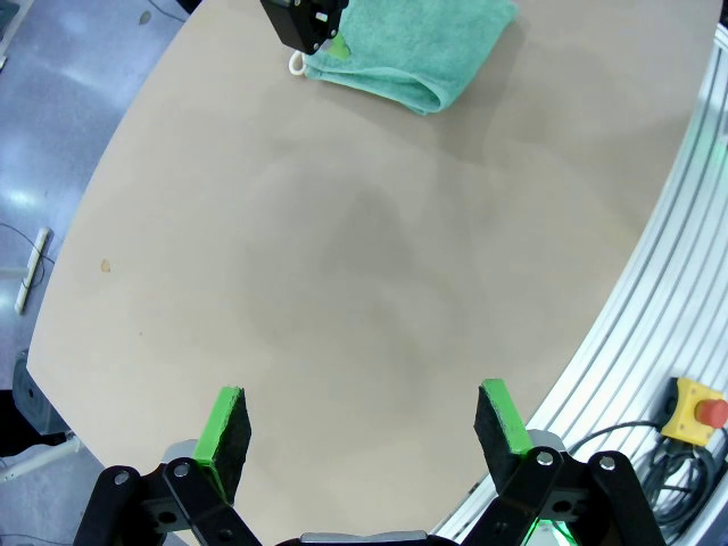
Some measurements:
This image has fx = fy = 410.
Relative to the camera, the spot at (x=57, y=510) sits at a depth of 62.9 in.
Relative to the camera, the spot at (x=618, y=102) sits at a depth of 13.5 in.
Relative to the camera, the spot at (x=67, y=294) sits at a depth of 18.6 in.
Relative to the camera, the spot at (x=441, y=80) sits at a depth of 14.7 in.
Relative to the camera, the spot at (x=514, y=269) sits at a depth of 14.4 in.
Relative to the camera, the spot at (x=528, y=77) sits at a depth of 14.3 in.
